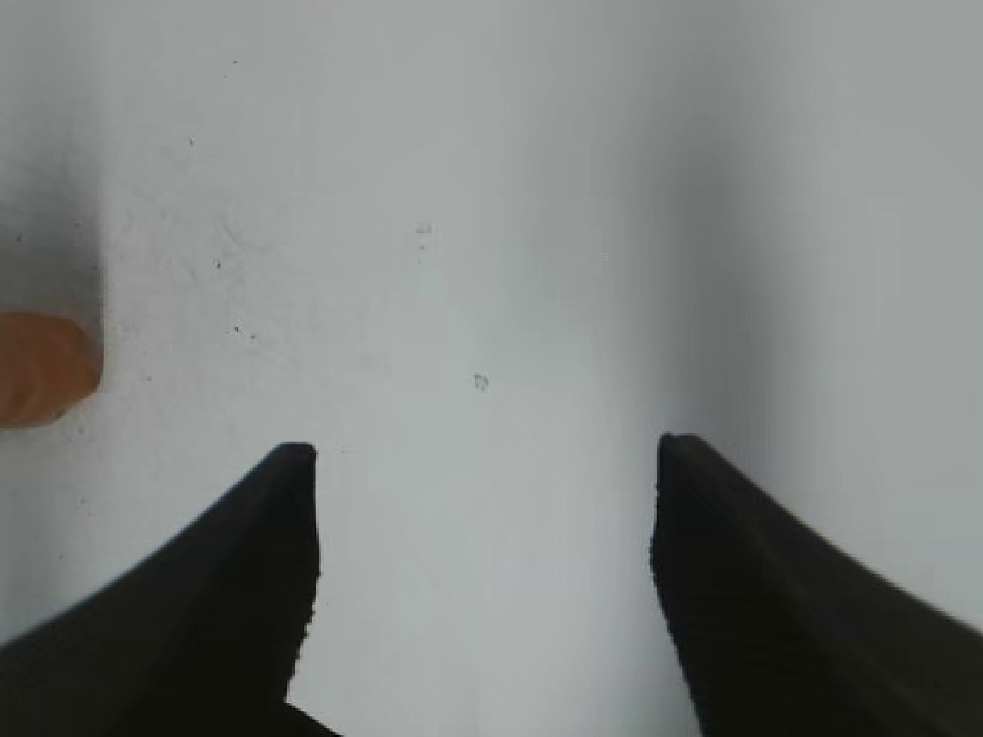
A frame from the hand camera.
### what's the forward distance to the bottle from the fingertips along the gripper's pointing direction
roughly 0.237 m

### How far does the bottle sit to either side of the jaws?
left: 0.208 m

